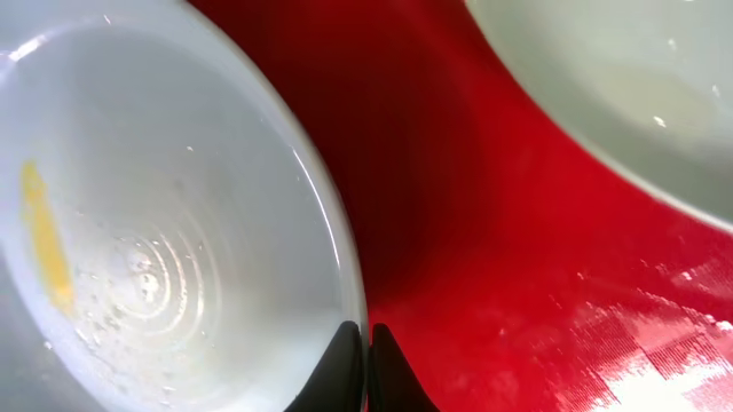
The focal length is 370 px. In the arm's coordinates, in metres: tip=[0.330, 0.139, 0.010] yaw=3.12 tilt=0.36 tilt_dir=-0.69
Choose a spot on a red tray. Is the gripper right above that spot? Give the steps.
Red tray: pixel (481, 263)
Spot straight below the gripper: (379, 308)
Offset right in the picture ≈ 0.028 m
Offset up in the picture ≈ 0.018 m
Picture right, in the arm's axes = (cos(yaw), sin(yaw)) = (cos(3.12), sin(3.12)) = (-1.000, 0.022)
Picture up, in the arm's axes = (-sin(yaw), cos(yaw)) = (-0.022, -1.000)
Move = offset right × picture right + offset up × picture up = 0.028 × (-1.000, 0.022) + 0.018 × (-0.022, -1.000) = (-0.028, -0.017) m
New position = tip + move = (0.330, 0.139) + (-0.028, -0.017) = (0.302, 0.122) m
Distance to move = √((-0.028)² + (-0.017)²) = 0.033 m
Lined up (within 0.02 m)? 0.033 ≥ 0.02, so no
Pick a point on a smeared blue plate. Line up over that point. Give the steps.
Smeared blue plate: pixel (173, 206)
Spot straight below the gripper: (379, 308)
Offset right in the picture ≈ -0.072 m
Offset up in the picture ≈ 0.026 m
Picture right, in the arm's axes = (cos(yaw), sin(yaw)) = (cos(3.12), sin(3.12)) = (-1.000, 0.022)
Picture up, in the arm's axes = (-sin(yaw), cos(yaw)) = (-0.022, -1.000)
Move = offset right × picture right + offset up × picture up = -0.072 × (-1.000, 0.022) + 0.026 × (-0.022, -1.000) = (0.071, -0.028) m
New position = tip + move = (0.330, 0.139) + (0.071, -0.028) = (0.401, 0.111) m
Distance to move = √(0.071² + (-0.028)²) = 0.076 m
Lined up already (within 0.02 m)? 0.076 ≥ 0.02, so no
